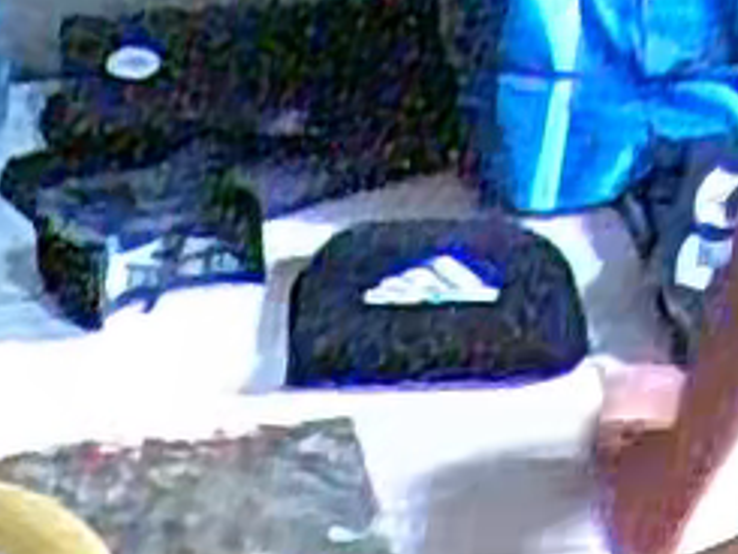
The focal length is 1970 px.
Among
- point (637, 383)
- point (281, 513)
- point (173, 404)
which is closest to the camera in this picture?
point (281, 513)

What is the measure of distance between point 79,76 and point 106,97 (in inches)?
1.60

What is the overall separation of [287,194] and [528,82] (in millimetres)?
255

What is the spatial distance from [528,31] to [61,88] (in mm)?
445

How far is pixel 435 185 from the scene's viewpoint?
180.7 cm

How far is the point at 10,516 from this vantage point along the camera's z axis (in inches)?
24.47

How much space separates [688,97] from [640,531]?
1.502 ft

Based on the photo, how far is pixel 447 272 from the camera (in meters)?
1.76

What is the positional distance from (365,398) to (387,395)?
0.02m

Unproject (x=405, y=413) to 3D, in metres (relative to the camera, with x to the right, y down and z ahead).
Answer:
(0.029, 0.110, 1.587)

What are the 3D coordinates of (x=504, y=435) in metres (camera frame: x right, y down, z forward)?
(0.113, 0.132, 1.643)

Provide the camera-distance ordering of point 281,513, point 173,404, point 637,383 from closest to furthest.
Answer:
1. point 281,513
2. point 637,383
3. point 173,404

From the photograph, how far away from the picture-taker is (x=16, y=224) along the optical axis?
1860mm

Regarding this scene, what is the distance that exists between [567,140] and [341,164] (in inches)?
10.00

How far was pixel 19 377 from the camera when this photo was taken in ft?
5.79

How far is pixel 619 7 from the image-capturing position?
176.6 cm

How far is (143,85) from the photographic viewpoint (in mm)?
1999

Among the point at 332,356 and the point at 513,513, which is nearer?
the point at 513,513

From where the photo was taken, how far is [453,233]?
176.2cm

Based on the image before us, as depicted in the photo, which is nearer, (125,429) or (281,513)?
(281,513)

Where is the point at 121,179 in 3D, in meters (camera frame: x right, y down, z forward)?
(-0.240, -0.095, 1.959)

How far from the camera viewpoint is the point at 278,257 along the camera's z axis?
1.78m
